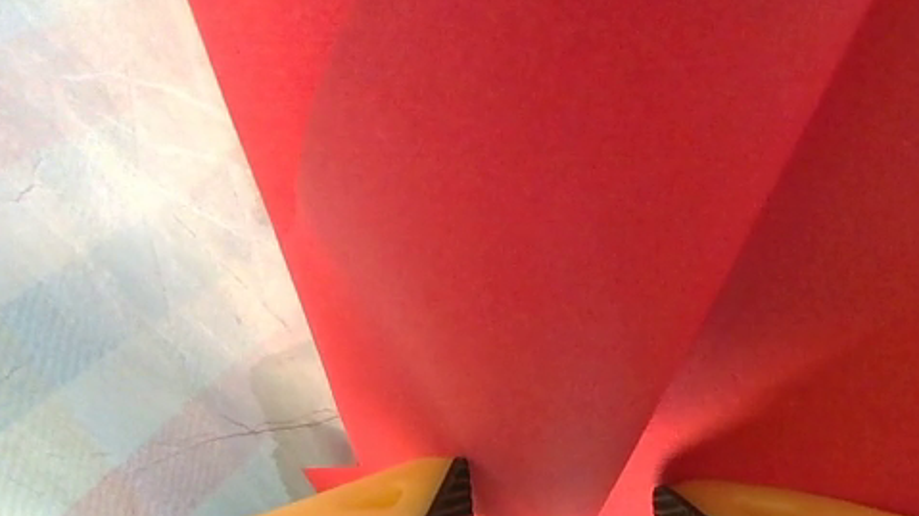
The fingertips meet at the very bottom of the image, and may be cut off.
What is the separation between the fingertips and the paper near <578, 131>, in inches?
2.0 inches
